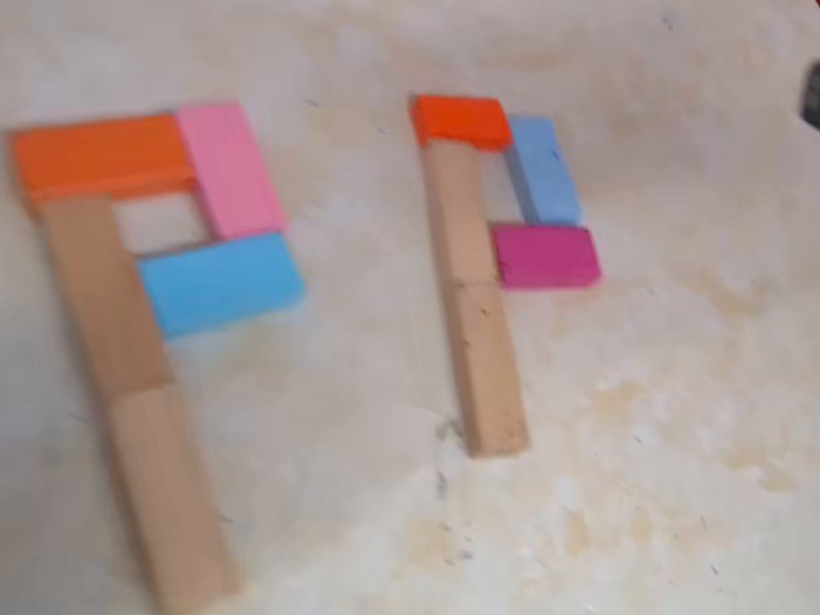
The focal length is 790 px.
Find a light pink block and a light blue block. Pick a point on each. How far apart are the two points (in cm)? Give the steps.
Light pink block: at (241, 205), depth ≈ 33.1 cm
Light blue block: at (226, 282), depth ≈ 31.3 cm
Gap in the image plane ≈ 3.0 cm
Depth gap = 33.1 - 31.3 = 1.8 cm
Total distance = √(gap in the image plane² + depth gap²) = √(3.0² + 1.8²) = 3.5 cm
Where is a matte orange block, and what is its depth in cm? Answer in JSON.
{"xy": [109, 156], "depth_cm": 31.0}
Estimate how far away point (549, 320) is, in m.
0.401
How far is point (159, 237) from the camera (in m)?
0.322
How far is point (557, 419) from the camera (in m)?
0.379
